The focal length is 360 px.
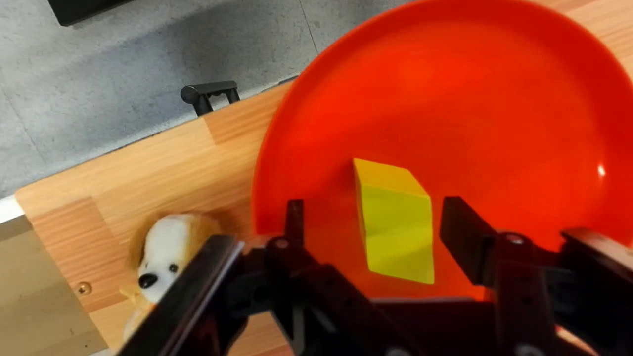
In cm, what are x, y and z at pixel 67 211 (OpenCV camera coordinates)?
(-12.8, 1.6, 18.7)

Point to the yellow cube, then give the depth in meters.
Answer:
(398, 227), 0.142 meters

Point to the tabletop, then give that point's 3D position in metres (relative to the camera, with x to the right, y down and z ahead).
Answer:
(148,173), at (-0.086, -0.003, 0.186)

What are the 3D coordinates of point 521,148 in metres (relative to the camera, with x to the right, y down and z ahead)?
(0.098, -0.015, 0.175)

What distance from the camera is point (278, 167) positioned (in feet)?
0.597

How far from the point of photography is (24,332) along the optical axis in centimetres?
31.0

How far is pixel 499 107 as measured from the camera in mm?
171

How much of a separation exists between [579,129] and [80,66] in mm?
838

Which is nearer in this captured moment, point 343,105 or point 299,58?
point 343,105

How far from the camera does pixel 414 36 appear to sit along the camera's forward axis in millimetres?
164

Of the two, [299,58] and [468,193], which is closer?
[468,193]

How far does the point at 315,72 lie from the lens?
16.4 cm

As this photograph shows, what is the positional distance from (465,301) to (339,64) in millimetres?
116

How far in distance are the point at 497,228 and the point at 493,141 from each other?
4.5 cm

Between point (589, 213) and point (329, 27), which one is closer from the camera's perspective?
point (589, 213)

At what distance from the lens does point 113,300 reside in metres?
0.199

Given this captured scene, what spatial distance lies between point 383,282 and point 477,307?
105 millimetres

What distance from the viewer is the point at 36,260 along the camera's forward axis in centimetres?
28.8

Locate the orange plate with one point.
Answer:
(470, 123)

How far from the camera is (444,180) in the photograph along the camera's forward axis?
0.606 feet
